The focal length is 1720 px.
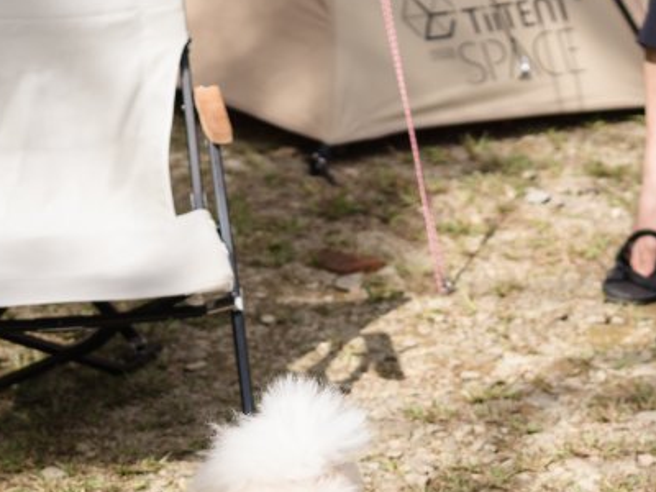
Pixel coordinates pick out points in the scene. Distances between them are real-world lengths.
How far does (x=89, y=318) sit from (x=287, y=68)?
189 cm

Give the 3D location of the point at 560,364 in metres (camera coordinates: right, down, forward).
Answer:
(0.53, 0.27, 4.00)

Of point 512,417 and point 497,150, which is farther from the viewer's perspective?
point 497,150

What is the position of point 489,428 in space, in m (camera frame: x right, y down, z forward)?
(0.34, 0.39, 3.70)

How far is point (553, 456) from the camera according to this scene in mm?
3585

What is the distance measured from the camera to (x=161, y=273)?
11.5 feet

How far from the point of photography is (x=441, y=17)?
5199mm

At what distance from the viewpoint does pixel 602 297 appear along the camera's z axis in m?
4.34

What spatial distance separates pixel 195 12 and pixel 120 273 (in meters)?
1.95

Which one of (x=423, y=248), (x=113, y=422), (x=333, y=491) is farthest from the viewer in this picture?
(x=423, y=248)

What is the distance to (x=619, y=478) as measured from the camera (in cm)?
350

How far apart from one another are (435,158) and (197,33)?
32.6 inches

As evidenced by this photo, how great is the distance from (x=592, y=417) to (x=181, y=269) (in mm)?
955

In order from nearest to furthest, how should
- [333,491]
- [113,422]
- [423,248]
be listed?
[333,491], [113,422], [423,248]

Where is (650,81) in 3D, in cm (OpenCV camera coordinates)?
(80, -41, 435)

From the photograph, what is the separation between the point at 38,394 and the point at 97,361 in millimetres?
161

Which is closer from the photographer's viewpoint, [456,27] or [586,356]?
[586,356]

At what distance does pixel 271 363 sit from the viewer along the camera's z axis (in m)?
4.02

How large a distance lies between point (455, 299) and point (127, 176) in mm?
918

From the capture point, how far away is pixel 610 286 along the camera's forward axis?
4321 millimetres

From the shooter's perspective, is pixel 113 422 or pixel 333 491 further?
pixel 113 422

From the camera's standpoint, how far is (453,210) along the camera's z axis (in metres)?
4.88

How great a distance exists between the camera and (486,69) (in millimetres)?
5296
